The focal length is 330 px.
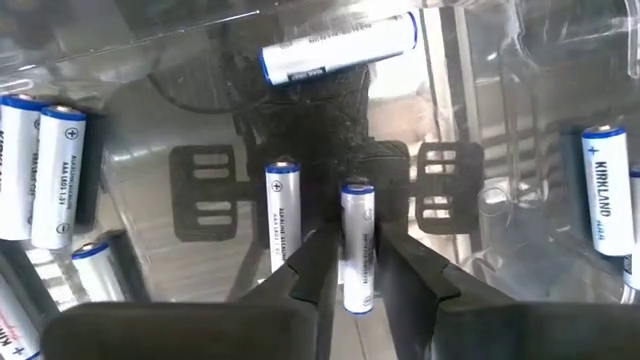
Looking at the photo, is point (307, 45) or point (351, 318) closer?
point (307, 45)

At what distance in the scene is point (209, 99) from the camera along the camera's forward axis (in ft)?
0.35

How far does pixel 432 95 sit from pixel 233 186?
75 millimetres

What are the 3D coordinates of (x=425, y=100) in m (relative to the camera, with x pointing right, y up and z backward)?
(0.034, 0.027, -0.109)

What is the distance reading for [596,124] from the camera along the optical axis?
111 millimetres

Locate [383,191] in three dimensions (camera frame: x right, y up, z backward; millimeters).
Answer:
(21, -4, -115)

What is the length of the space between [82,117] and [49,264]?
0.195 feet

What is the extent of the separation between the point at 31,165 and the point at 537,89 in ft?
0.55

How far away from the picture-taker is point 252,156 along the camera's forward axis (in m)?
0.11

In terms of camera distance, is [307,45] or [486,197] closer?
[307,45]

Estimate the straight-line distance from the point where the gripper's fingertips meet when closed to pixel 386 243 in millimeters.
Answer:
16

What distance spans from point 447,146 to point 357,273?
0.175 feet

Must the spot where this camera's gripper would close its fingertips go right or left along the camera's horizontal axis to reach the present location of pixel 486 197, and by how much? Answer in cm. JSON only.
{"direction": "right", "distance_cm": 4.8}

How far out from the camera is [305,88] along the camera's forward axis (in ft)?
0.35

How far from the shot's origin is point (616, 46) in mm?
107

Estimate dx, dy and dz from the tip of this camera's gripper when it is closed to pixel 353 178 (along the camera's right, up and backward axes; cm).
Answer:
(0.0, 2.0, -0.2)

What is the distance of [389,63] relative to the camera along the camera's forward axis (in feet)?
0.34

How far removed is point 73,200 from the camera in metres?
0.11

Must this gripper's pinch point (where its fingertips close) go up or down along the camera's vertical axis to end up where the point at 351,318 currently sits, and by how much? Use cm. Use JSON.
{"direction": "down", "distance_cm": 3.3}

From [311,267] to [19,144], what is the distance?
100 mm

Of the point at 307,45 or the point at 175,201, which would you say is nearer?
the point at 307,45

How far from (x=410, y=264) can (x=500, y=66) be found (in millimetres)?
74

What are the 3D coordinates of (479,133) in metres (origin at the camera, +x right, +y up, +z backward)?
(0.054, 0.016, -0.111)

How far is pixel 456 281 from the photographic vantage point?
67mm

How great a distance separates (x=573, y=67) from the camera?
107 mm
